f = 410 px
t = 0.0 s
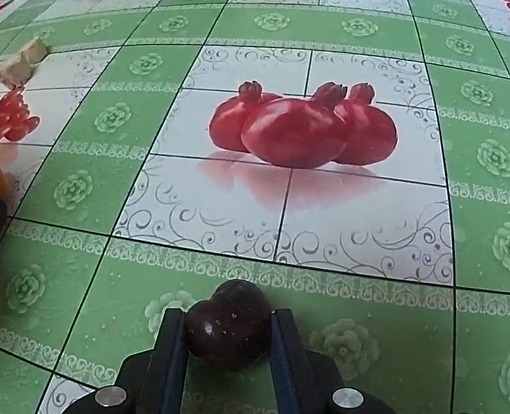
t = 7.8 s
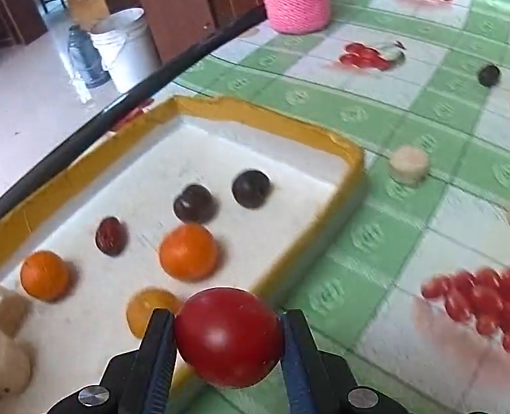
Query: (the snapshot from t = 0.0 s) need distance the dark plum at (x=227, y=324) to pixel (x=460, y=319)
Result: roughly 8.0 cm
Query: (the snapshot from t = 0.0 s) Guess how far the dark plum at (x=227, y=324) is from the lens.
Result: That's 11.0 cm.
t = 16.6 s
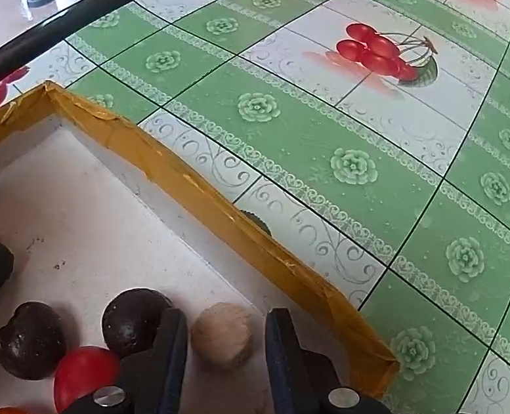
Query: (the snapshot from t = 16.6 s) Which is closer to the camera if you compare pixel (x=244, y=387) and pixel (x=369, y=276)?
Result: Looks like pixel (x=244, y=387).
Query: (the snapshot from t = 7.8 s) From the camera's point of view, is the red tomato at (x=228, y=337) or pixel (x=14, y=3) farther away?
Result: Pixel (x=14, y=3), it's more distant.
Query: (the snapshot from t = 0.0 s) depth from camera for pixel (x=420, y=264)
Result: Maybe 13.8 cm.
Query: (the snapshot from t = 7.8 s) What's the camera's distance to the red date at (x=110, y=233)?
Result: It's about 26.4 cm away.
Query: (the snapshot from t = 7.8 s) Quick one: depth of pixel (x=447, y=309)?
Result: It's roughly 20.3 cm from the lens.
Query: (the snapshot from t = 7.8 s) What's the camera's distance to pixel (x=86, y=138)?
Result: Looks like 36.3 cm.
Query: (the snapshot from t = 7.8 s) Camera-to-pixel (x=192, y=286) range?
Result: I'd estimate 24.1 cm.
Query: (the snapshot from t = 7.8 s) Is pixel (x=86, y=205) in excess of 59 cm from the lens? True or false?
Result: False.
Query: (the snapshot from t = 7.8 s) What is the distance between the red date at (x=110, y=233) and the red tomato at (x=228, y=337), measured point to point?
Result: Close to 18.7 cm.
